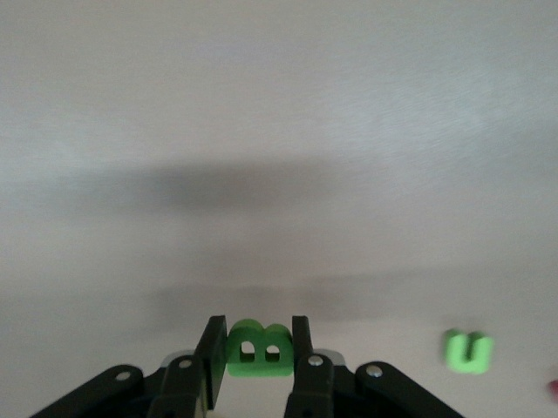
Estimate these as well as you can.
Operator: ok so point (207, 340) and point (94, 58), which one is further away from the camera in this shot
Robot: point (94, 58)
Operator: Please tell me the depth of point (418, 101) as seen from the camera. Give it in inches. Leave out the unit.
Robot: 7.3
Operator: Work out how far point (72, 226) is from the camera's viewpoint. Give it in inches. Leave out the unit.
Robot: 8.4
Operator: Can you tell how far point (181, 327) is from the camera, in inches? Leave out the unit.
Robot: 8.6
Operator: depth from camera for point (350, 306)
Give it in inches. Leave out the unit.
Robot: 8.2
